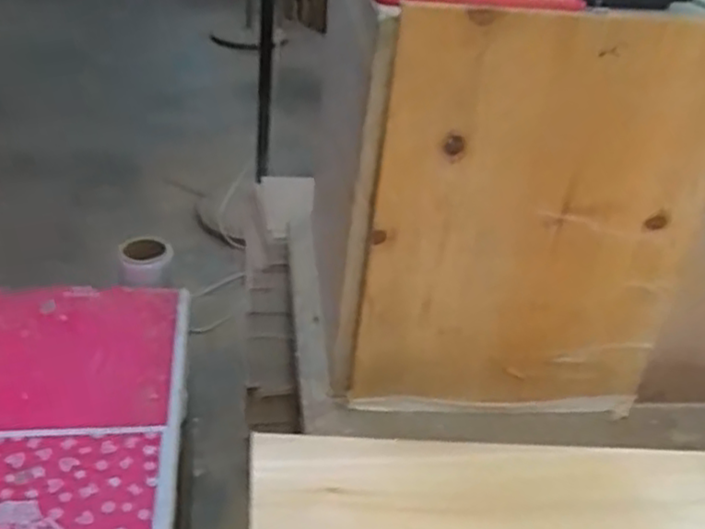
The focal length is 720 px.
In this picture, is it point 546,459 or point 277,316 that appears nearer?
point 546,459

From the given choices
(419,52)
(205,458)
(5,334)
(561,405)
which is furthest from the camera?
(205,458)

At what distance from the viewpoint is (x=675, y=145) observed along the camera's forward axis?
22.92 inches

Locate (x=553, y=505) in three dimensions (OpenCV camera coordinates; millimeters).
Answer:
(159, 191, 582)

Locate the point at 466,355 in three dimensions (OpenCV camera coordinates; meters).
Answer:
(0.105, 0.084, 0.672)

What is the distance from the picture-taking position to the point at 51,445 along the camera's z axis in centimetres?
92.7

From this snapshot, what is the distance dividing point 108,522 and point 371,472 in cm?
41.7

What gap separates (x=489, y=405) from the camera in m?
0.702

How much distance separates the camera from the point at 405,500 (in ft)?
1.880

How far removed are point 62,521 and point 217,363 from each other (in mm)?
780

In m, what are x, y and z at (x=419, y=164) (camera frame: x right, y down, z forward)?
(0.053, -0.079, 0.570)

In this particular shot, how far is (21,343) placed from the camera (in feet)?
3.537

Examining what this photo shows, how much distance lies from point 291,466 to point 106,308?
0.660 meters

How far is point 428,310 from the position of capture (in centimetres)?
64.1

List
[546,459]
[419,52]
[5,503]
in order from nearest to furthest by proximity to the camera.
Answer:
[419,52] < [546,459] < [5,503]

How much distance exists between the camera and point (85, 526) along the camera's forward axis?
0.841 meters

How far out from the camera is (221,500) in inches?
54.23

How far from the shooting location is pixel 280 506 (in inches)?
22.06

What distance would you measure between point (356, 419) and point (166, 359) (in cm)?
47.6

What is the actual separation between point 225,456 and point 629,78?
1109 millimetres

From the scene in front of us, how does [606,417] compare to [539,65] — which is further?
[606,417]

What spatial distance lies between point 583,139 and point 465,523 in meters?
0.311
